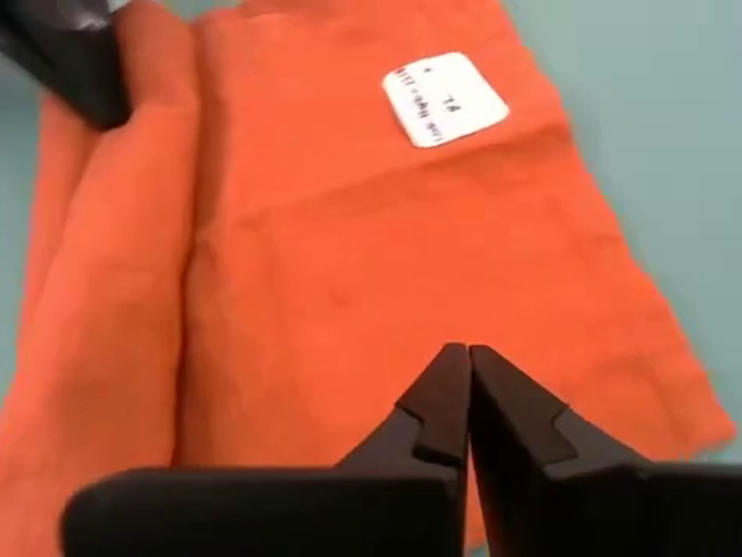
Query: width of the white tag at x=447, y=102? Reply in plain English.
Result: To fit around the white tag at x=447, y=102, the fingers should spread 1.6 inches.
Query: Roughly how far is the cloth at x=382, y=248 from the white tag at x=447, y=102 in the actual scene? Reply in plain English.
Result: The cloth at x=382, y=248 and the white tag at x=447, y=102 sit about 2.7 inches from each other.
